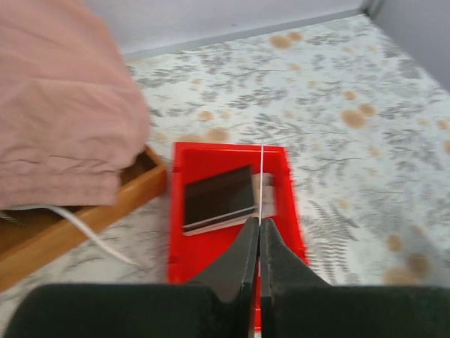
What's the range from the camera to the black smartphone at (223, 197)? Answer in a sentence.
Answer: Along the camera's viewing axis, the black smartphone at (223, 197) is 13.5 inches out.
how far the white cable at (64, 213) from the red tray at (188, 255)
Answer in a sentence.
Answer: The vector from the white cable at (64, 213) to the red tray at (188, 255) has a length of 4.9 inches.
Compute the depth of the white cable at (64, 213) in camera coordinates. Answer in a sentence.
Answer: From the viewpoint of this photo, the white cable at (64, 213) is 11.4 inches away.
